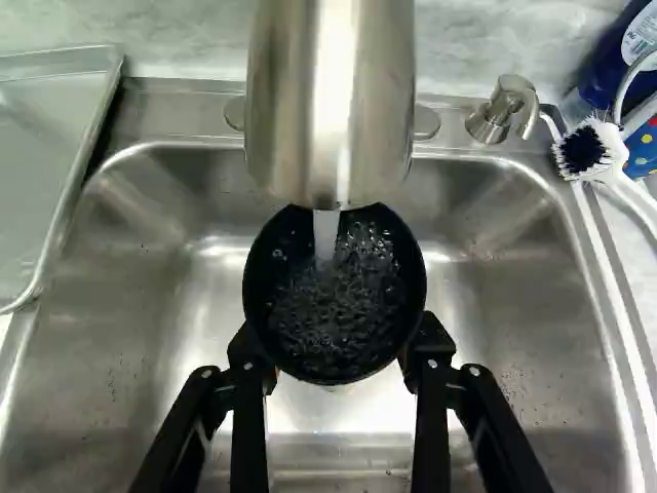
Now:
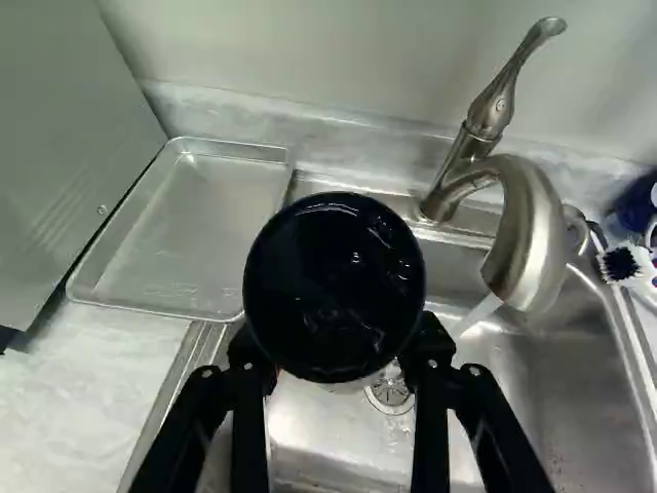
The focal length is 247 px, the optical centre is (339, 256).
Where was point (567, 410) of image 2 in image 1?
[517, 338]
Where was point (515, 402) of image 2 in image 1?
[464, 334]
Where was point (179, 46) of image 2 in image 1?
out of view
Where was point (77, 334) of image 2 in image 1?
out of view
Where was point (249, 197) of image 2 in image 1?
[65, 127]
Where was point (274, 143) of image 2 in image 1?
[91, 40]
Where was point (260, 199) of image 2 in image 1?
[79, 128]
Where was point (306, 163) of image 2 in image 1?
[150, 66]
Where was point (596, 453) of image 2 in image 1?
[551, 386]
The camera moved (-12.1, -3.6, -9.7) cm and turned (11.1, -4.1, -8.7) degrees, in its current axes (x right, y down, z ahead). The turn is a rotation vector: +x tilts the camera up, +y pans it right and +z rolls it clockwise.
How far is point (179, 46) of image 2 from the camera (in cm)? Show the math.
Match in image 1: out of view, so can't triangulate
Estimated depth ~ 35.9 cm
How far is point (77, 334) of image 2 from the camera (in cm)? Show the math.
Match in image 1: out of view, so can't triangulate
Estimated depth ~ 29.8 cm
